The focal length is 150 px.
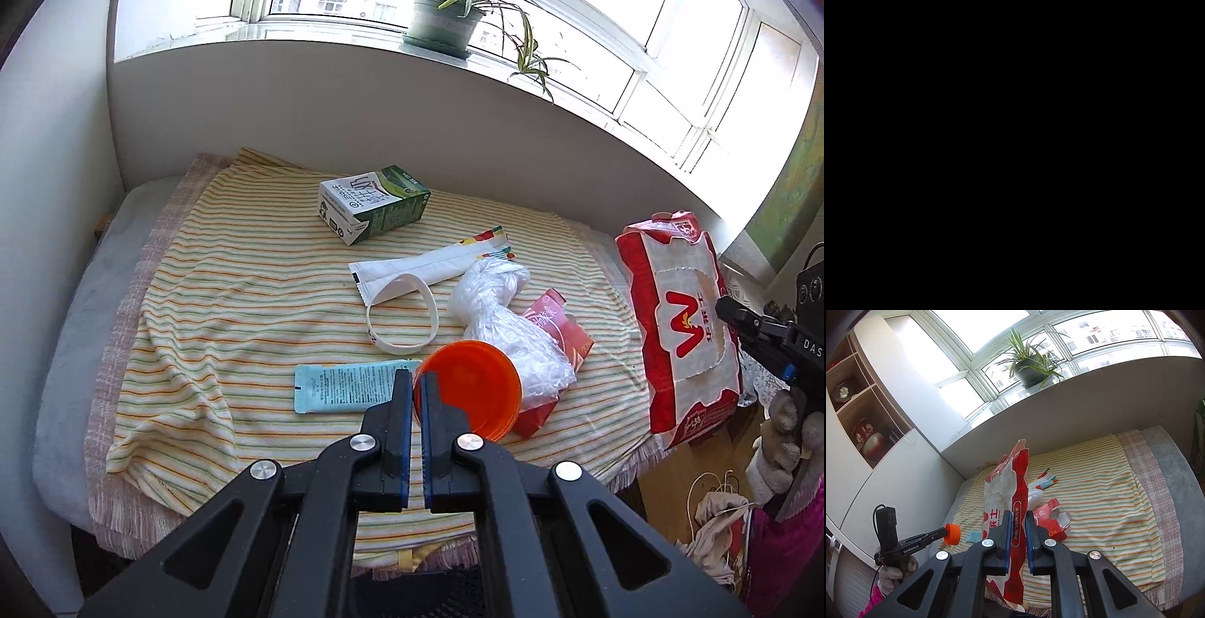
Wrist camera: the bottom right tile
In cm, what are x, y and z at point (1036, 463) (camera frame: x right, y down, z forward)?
(6.3, -0.2, 44.7)

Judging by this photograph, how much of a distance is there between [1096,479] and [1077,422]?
0.186 meters

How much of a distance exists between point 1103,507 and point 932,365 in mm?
1301

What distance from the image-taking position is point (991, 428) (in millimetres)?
506

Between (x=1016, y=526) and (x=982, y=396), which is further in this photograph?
(x=982, y=396)

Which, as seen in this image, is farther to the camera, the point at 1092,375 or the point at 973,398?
the point at 973,398

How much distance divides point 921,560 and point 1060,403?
767mm

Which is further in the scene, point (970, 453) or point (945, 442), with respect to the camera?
point (945, 442)

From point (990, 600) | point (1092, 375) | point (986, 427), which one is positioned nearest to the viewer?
point (990, 600)

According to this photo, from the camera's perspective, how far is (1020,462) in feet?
0.429

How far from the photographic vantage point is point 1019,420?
44.8cm

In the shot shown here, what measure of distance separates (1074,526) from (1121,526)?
8.7 centimetres

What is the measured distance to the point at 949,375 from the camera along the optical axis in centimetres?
87.2

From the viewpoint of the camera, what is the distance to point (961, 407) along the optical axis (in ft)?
3.056

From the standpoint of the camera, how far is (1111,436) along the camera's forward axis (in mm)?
341

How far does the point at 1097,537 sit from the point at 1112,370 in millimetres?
382

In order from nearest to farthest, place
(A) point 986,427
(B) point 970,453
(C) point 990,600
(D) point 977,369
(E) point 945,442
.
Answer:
1. (C) point 990,600
2. (A) point 986,427
3. (B) point 970,453
4. (E) point 945,442
5. (D) point 977,369

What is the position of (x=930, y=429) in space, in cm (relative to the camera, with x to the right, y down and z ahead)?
(-44.4, -18.7, 67.5)

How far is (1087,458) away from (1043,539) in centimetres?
31.0

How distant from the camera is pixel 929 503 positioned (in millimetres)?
579

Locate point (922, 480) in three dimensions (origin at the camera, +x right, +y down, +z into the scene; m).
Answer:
(-0.431, 0.071, 0.583)

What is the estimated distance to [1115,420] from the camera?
1.096ft

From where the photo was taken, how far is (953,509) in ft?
1.856
